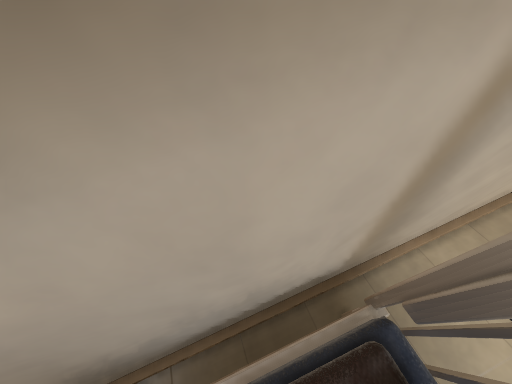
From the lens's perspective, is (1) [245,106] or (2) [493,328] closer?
(1) [245,106]

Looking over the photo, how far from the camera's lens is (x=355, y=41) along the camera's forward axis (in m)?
0.149

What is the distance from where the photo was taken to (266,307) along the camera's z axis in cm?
106.3

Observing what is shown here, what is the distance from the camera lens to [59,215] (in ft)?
0.544

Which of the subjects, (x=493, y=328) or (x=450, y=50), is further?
(x=493, y=328)

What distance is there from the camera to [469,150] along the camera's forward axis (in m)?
0.415

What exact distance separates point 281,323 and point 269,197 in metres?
1.106

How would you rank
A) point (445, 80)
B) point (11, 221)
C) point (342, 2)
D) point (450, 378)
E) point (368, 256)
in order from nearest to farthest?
1. point (342, 2)
2. point (11, 221)
3. point (445, 80)
4. point (450, 378)
5. point (368, 256)

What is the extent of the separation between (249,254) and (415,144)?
1.131ft

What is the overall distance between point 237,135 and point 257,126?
0.064 feet

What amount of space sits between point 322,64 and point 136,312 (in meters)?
0.523

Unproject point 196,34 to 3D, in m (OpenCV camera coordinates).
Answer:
(-0.034, -0.091, 0.111)

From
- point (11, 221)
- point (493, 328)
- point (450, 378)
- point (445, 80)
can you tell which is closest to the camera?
point (11, 221)

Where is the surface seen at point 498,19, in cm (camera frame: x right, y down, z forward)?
(23.0, -16.3, 18.3)

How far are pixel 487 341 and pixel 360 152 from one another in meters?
1.418

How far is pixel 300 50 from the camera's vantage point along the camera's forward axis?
139mm

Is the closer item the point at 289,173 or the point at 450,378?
the point at 289,173

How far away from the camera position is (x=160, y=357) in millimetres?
990

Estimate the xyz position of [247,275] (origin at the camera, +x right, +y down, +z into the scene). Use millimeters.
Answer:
(-22, 213, 494)

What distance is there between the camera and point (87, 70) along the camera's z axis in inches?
4.17

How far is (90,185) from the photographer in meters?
0.156

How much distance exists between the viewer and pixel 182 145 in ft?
0.524

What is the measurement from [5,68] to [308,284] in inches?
44.42
